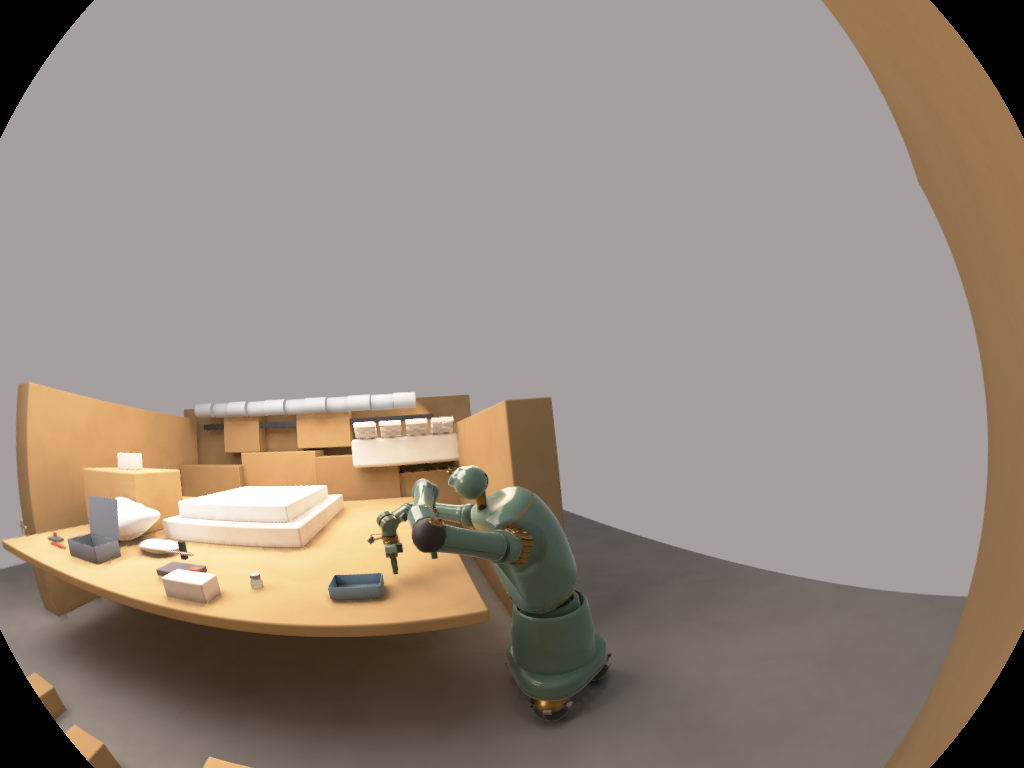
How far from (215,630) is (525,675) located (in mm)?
2147

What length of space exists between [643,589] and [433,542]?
2047 millimetres

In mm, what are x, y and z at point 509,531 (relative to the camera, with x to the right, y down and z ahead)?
(-8, 454, 988)

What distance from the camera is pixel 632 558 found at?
2.688 m

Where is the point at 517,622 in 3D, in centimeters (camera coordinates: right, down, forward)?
(2.2, 95.0, 113.5)

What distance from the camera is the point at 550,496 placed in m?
1.772

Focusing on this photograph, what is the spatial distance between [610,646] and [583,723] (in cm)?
61.6

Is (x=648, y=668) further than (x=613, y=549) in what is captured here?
No

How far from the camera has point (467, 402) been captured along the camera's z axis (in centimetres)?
444.4

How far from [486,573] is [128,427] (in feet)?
12.558

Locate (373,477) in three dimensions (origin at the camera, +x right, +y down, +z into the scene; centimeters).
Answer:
(-150.6, 101.7, 342.2)

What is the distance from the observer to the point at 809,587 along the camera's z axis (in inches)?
50.98

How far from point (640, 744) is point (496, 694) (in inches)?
28.43

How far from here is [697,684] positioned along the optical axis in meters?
0.940

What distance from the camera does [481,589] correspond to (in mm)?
2443

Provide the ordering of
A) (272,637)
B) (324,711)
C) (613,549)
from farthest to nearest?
(613,549) > (272,637) > (324,711)

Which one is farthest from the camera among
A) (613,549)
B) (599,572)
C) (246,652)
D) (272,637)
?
(613,549)

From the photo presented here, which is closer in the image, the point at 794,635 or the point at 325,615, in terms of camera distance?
the point at 325,615

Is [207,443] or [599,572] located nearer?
[599,572]

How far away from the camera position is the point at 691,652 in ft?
3.911

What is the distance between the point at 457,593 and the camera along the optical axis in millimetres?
1056

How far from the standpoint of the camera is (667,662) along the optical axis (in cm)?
117.3

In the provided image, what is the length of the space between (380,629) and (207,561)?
115.0 centimetres
